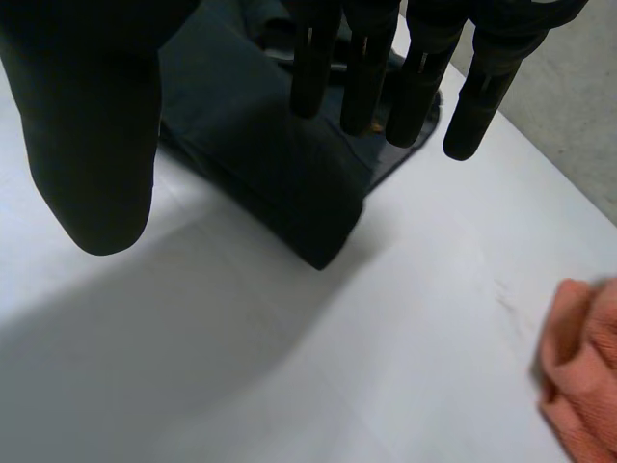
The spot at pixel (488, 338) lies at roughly 238 mm from the camera.
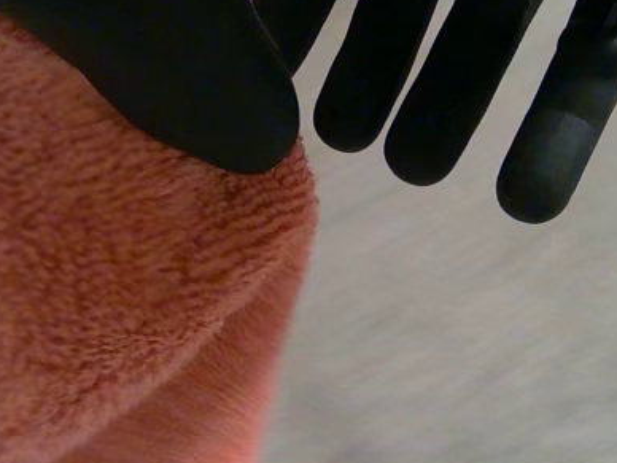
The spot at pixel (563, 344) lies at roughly 543 mm from the camera.
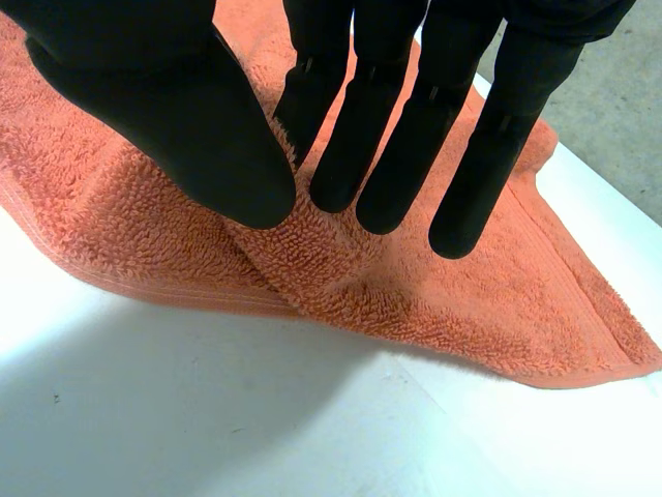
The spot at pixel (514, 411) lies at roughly 182 mm from the camera.
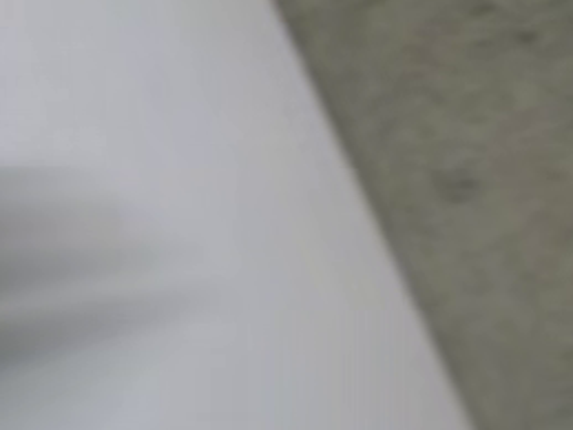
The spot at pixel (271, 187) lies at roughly 547 mm from the camera.
